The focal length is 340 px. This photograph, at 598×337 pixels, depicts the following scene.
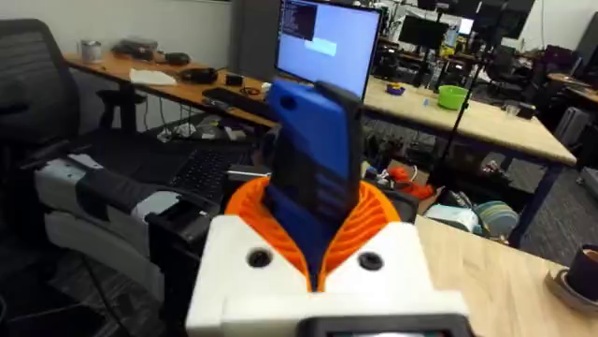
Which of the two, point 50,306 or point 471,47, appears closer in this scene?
point 50,306

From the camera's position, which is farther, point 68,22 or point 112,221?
point 68,22

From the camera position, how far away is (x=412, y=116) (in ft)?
7.01

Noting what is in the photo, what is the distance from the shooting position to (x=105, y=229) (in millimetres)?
402

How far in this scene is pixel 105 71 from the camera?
5.534 feet

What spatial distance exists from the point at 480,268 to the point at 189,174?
68.6cm

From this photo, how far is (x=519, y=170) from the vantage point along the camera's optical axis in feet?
11.70

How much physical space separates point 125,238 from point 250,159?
58.0 centimetres

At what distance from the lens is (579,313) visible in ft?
2.14

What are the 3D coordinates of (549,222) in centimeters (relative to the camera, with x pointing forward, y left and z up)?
(283.4, -205.1, -48.9)

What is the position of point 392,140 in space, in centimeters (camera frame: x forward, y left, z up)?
(321.1, -84.3, 21.2)

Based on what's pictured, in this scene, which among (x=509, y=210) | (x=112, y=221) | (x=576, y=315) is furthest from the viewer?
(x=509, y=210)

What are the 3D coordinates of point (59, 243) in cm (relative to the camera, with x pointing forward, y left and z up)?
(43.7, 31.2, -10.3)

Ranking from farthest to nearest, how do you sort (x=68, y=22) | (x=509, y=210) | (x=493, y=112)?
(x=493, y=112), (x=68, y=22), (x=509, y=210)

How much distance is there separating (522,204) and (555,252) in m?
0.71

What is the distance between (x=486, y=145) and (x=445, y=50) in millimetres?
3475

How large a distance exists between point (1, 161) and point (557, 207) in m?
3.94

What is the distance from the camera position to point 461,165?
100.43 inches

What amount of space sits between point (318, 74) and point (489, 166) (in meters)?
1.81

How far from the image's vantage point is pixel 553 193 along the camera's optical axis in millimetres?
3393

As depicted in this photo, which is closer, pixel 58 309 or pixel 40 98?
pixel 58 309

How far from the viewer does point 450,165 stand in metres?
2.54

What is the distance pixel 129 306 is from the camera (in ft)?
4.76
